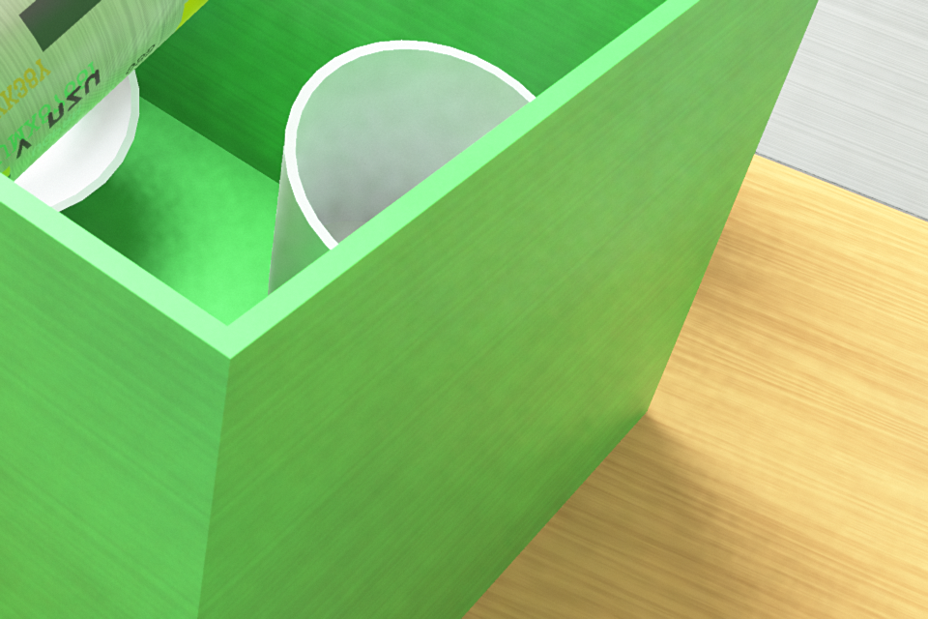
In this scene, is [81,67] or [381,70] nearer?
[81,67]

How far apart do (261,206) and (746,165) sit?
0.205 metres

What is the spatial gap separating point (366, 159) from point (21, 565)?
211mm

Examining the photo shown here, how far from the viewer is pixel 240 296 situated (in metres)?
0.545

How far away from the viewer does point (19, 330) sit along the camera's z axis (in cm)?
25.6

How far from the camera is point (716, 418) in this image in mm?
552

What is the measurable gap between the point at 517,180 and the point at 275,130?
30.5cm

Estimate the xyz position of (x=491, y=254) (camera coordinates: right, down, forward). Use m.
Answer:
(0.006, -0.011, 0.302)

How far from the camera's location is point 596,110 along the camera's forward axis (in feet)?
1.017

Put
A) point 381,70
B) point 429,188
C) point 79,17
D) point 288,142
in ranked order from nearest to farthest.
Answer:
point 429,188
point 79,17
point 288,142
point 381,70

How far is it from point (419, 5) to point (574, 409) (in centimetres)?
15.6

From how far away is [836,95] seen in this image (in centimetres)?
213.6

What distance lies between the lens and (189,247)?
0.559m

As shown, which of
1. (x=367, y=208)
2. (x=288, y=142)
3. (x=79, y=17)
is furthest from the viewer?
(x=367, y=208)

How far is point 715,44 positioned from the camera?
36.0cm

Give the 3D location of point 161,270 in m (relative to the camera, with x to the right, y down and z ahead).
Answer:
(-0.111, -0.014, 0.547)

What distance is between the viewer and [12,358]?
0.262 m

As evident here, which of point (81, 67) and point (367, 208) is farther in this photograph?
point (367, 208)

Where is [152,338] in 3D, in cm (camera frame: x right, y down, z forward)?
(-4.9, 0.5, 23.4)

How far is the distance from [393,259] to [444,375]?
64mm

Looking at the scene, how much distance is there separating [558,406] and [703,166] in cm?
7.9

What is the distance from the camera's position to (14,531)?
0.296 m
